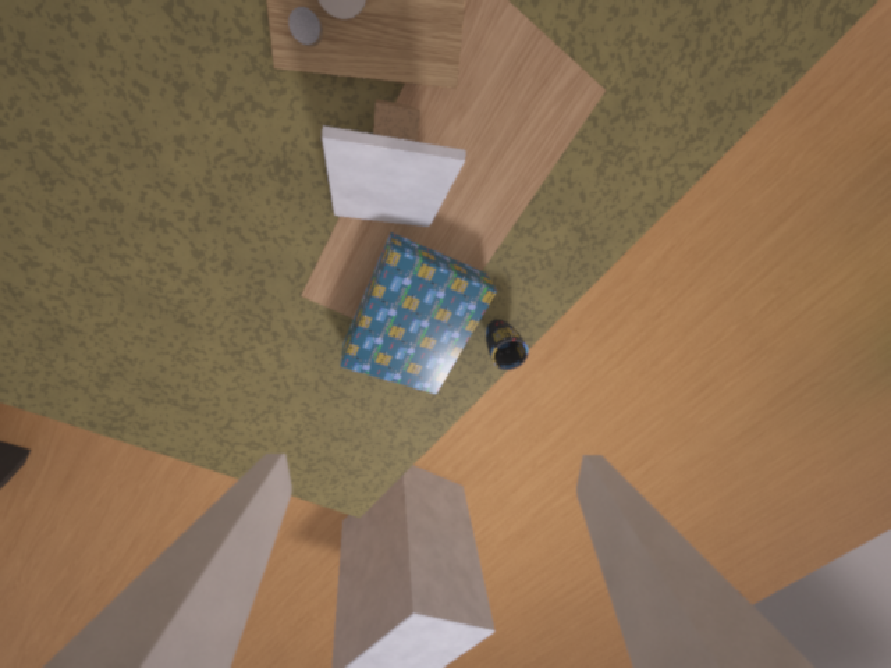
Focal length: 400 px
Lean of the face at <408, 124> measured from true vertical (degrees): 90°
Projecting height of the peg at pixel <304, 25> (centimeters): 2.8 centimetres
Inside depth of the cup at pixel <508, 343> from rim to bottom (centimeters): 7.7 centimetres
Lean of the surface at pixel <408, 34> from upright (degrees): 90°
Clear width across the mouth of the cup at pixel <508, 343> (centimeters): 5.1 centimetres
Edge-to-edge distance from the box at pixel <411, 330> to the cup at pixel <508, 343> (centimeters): 3.8 centimetres
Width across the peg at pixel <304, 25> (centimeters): 3.0 centimetres
